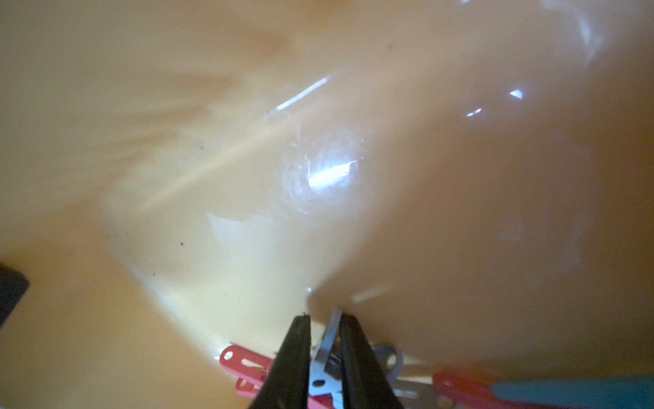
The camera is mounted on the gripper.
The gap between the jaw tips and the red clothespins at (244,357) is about 2.6 inches.
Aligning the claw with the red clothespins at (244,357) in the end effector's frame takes 1.8 inches to the left and 1.7 inches down.
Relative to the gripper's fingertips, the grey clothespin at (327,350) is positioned 0.0 inches to the right, 0.1 inches down and 0.2 inches back.
